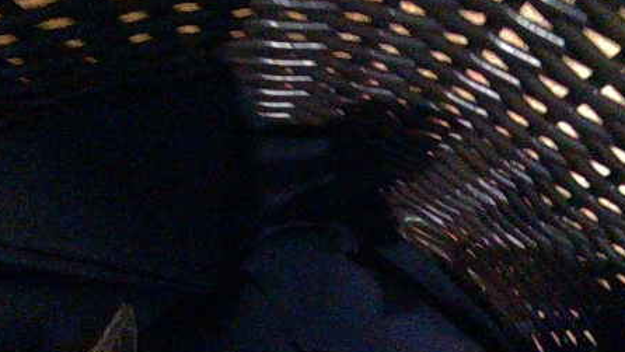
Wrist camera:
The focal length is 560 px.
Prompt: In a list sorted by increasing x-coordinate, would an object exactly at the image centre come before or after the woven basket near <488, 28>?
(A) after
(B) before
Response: (B)

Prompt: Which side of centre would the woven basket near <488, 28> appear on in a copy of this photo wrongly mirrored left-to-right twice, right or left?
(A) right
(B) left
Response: (A)

